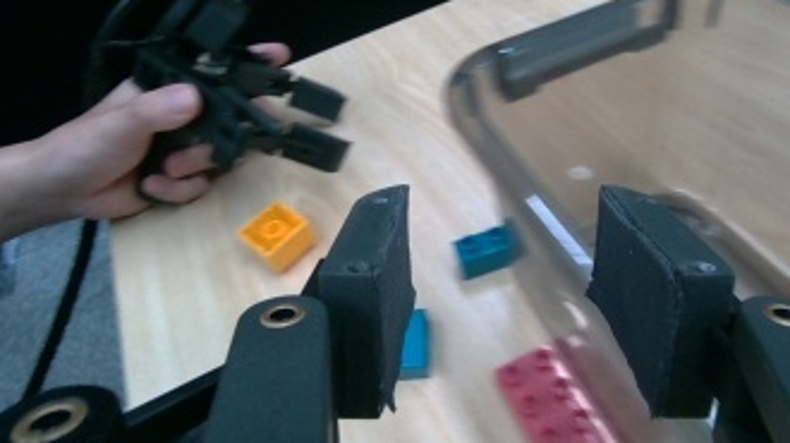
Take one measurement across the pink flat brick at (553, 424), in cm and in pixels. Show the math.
Actual size ~ 3.1 cm
Edge pixels: (531, 437), (591, 403)
Size in the image = sqrt((591 - 531)**2 + (437 - 403)**2) = 69 px
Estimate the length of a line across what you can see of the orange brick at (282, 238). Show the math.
Actual size ~ 3.7 cm
Edge pixels: (261, 213), (299, 257)
Size in the image = sqrt((299 - 261)**2 + (257 - 213)**2) = 58 px
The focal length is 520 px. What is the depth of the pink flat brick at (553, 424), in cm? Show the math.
Distance from the camera = focal length * actual size / size in the image = 520 * 3.1 / 69 = 23.4 cm
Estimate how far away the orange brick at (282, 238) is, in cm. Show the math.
Distance from the camera = focal length * actual size / size in the image = 520 * 3.7 / 58 = 33.2 cm
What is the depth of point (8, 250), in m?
1.28
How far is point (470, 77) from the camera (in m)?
0.21
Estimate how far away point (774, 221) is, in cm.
27.6
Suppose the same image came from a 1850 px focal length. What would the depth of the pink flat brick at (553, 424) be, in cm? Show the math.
Distance from the camera = focal length * actual size / size in the image = 1850 * 3.1 / 69 = 83.1 cm
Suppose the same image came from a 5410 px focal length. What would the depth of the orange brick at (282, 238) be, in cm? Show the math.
Distance from the camera = focal length * actual size / size in the image = 5410 * 3.7 / 58 = 345.1 cm
